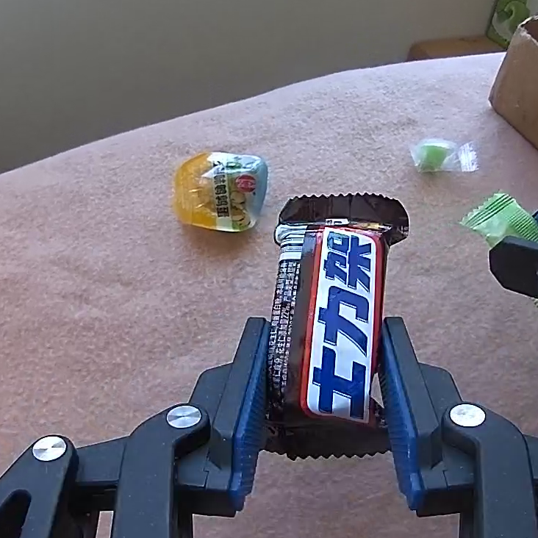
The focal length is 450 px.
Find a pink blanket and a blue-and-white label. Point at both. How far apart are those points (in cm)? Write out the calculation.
Pink blanket: at (45, 298), depth ≈ 16.5 cm
Blue-and-white label: at (348, 281), depth ≈ 11.6 cm
Difference in the image plane ≈ 12.7 cm
Depth difference = 16.5 - 11.6 = 4.9 cm
Straight-line distance = √(difference in the image plane² + depth difference²) = √(12.7² + 4.9²) = 13.6 cm
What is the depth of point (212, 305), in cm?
17.5
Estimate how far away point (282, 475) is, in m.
0.136
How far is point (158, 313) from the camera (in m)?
0.170
